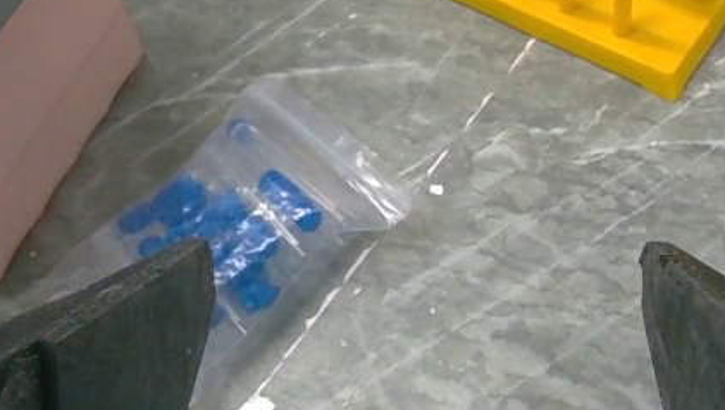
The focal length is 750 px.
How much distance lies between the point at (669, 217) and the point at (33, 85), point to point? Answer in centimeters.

30.1 centimeters

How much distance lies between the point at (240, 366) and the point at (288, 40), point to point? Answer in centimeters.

18.6 centimeters

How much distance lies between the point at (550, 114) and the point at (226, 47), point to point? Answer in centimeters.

19.3 centimeters

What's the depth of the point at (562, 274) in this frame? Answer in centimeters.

32.1 centimeters

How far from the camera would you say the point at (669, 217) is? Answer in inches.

12.6 inches

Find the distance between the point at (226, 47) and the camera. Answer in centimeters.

43.9 centimeters

